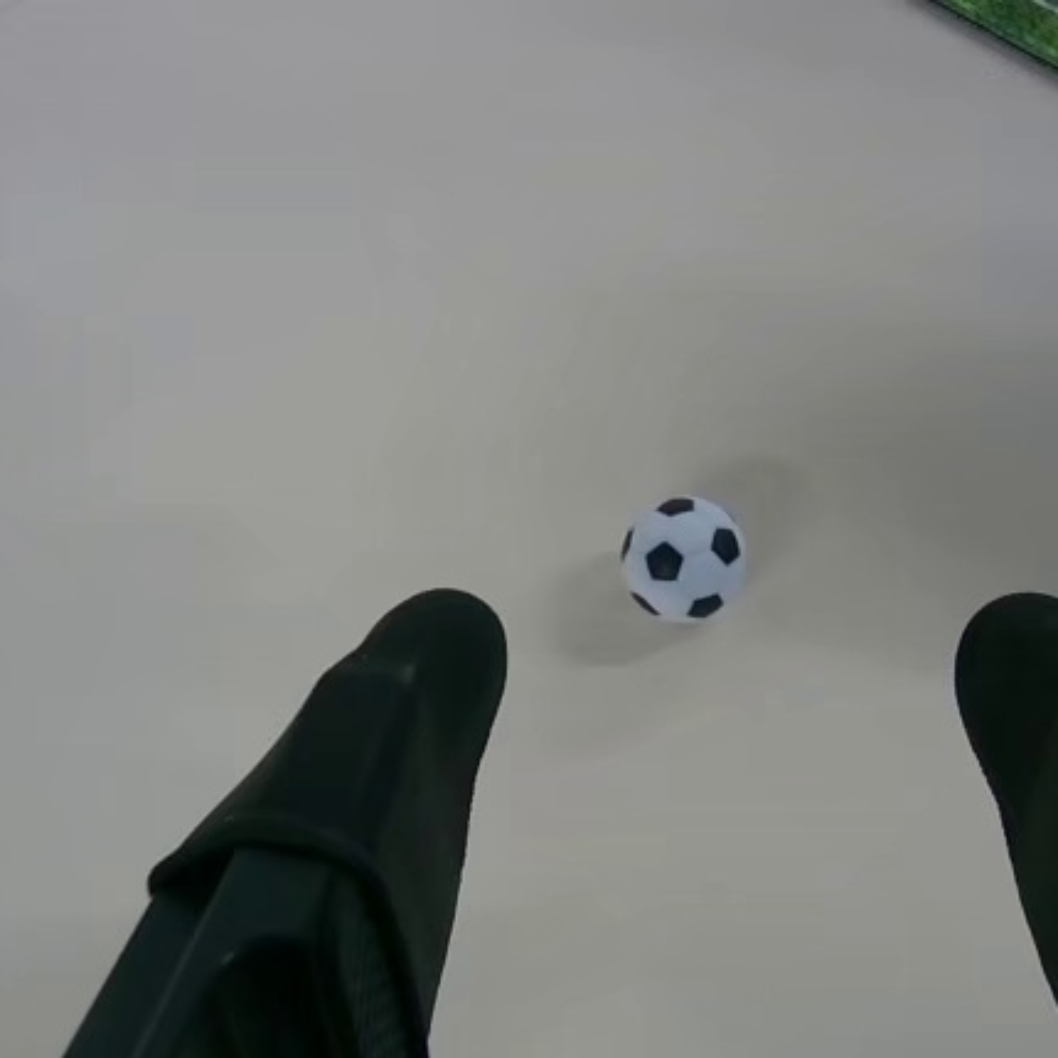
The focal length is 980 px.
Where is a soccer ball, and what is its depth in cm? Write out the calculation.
Pixel: (685, 564)
Opposite edges: (684, 498), (684, 621)
Size in the image = 621 - 498 = 123 px
True size ~ 2.4 cm
Distance from the camera = focal length * true size / size in the image = 980 * 2.4 / 123 = 19.1 cm
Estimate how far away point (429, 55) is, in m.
0.269
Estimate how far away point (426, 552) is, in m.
0.210
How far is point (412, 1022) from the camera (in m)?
0.071
